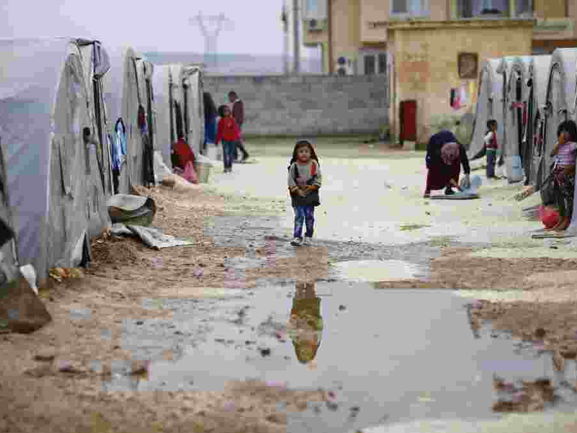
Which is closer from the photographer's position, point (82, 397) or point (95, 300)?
point (82, 397)

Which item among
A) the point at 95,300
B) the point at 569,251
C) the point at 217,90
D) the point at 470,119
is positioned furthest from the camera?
the point at 217,90

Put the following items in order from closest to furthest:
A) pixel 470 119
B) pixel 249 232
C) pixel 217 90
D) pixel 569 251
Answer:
pixel 569 251 → pixel 249 232 → pixel 470 119 → pixel 217 90

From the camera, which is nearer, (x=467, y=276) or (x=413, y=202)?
(x=467, y=276)

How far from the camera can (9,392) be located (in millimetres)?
6003

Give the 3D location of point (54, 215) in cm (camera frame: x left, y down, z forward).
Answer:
(204, -1, 965)

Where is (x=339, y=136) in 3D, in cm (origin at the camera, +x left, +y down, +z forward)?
(-183, -286, 3939)

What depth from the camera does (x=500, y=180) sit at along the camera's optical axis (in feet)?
67.8

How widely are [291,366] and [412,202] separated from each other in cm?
1026

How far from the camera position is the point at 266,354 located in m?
7.15

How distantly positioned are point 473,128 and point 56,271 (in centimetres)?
1895

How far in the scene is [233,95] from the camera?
2810 centimetres

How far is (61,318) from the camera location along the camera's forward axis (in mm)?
7942

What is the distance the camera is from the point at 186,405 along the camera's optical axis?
6.00 metres

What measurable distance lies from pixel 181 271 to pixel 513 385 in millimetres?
4823

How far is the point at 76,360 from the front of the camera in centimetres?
684

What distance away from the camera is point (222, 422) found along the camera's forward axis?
18.7ft

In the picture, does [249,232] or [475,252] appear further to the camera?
[249,232]

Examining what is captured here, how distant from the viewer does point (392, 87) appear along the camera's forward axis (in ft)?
110

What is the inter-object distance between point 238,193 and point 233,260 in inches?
309

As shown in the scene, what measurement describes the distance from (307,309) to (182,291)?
1.31 m

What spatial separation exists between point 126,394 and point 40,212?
349 cm

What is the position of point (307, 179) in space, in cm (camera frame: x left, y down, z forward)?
(-21, -40, 1202)
